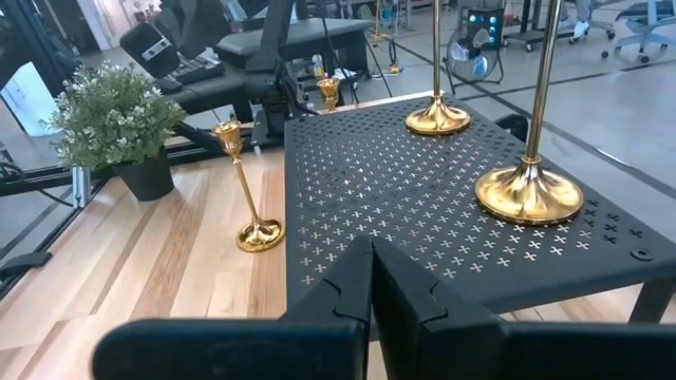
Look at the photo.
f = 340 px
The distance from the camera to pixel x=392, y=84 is 3.477 m.
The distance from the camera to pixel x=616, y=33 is 3.317 m.
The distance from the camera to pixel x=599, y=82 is 2.881 m.
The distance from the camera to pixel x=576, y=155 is 2.022 m.
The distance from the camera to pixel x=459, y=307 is 0.061 m.
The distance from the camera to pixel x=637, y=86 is 2.714 m.
